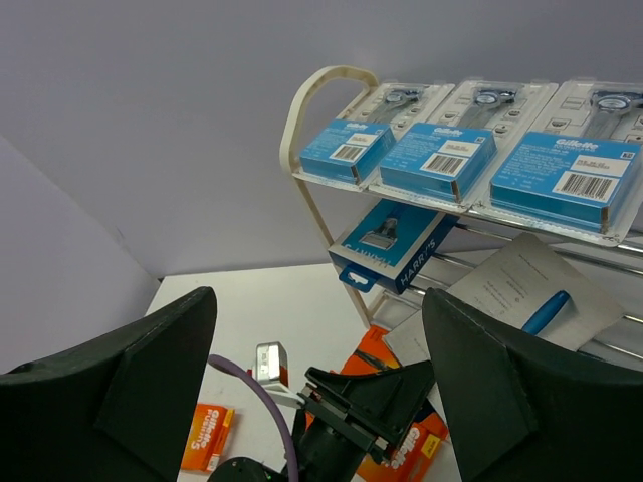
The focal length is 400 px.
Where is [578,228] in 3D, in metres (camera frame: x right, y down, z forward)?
(0.179, -0.008, 0.272)

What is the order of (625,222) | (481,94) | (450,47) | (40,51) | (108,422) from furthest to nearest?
1. (40,51)
2. (450,47)
3. (481,94)
4. (625,222)
5. (108,422)

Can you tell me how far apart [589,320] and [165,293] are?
0.86m

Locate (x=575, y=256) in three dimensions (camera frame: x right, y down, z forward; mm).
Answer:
(287, 19, 440)

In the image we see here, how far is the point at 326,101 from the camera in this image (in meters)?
0.57

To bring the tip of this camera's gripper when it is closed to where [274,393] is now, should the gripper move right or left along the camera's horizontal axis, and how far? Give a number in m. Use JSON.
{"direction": "left", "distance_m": 0.038}

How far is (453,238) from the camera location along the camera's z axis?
2.357ft

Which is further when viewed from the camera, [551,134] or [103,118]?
[103,118]

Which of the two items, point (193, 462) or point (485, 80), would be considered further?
point (193, 462)

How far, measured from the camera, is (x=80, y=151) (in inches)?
28.55

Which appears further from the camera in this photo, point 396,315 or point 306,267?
point 306,267

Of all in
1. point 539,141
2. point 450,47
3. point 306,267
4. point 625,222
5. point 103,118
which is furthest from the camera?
point 306,267

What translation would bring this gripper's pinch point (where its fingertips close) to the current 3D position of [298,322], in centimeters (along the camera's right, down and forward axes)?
(-3.7, 14.0, 60.8)

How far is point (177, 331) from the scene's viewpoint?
0.11 m

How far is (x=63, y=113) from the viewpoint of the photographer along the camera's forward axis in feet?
2.19

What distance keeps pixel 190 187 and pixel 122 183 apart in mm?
146

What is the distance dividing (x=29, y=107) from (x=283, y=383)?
0.65 metres

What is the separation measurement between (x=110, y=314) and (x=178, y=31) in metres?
0.65

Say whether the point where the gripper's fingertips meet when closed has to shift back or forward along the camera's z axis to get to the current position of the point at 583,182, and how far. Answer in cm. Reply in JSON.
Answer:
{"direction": "forward", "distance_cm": 12.4}

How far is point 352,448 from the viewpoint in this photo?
0.34 metres

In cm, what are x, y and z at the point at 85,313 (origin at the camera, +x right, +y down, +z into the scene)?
(-50.1, 15.9, 84.0)

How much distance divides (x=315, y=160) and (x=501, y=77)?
0.27 metres

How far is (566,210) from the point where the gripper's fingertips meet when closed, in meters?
0.21

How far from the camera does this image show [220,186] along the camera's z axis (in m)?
0.73

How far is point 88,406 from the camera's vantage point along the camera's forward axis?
0.229ft

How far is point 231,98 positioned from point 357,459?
498 mm

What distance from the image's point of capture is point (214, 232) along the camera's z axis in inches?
32.93
